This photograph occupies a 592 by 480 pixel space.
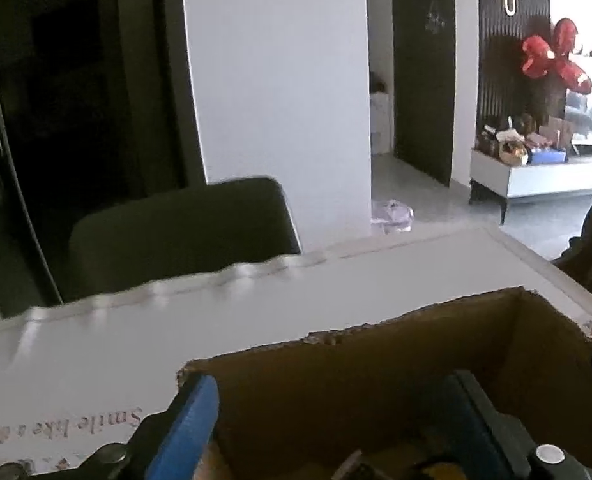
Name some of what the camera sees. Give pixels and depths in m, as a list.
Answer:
- long white box [78,359]: 0.431 m
- open cardboard box [545,345]: 0.220 m

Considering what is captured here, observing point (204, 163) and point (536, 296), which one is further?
point (204, 163)

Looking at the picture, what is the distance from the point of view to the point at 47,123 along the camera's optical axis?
3.996 feet

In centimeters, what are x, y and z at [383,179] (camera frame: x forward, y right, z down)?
(303.9, 68.6, -48.7)

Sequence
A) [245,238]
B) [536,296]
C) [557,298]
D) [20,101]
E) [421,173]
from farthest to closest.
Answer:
[421,173] → [20,101] → [245,238] → [557,298] → [536,296]

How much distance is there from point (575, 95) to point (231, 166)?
2604 mm

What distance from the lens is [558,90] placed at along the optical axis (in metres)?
2.094

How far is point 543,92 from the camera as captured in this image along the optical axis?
7.062 ft

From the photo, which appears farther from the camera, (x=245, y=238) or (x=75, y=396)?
(x=245, y=238)

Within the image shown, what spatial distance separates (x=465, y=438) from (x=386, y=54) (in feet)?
12.163

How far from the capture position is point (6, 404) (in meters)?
0.359

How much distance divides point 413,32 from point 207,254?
9.876 ft

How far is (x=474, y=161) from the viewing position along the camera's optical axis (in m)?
2.349

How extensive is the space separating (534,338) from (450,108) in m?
2.730

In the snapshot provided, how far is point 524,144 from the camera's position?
2046mm

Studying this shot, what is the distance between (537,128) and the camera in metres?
2.257

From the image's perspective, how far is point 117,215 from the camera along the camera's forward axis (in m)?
0.576

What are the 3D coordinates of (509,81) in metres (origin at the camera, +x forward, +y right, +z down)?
(2.194, 1.394, -1.102)
